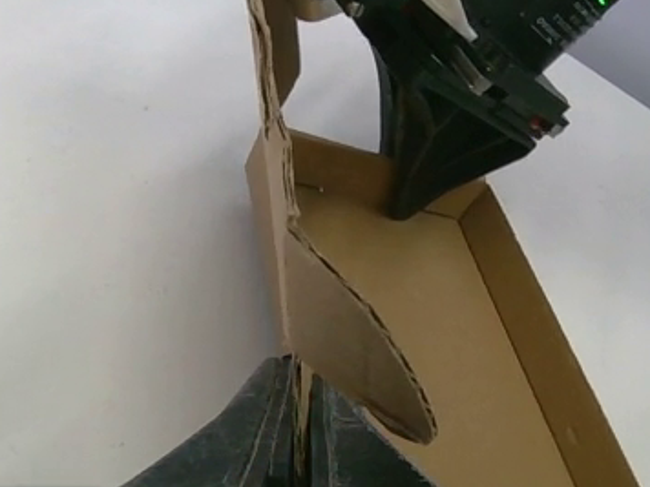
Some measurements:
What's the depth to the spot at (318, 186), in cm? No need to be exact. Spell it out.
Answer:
thirty-five centimetres
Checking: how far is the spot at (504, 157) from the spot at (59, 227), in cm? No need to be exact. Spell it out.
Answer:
twenty centimetres
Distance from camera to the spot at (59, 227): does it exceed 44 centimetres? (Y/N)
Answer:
N
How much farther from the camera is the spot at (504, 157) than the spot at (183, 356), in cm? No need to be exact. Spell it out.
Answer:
six centimetres
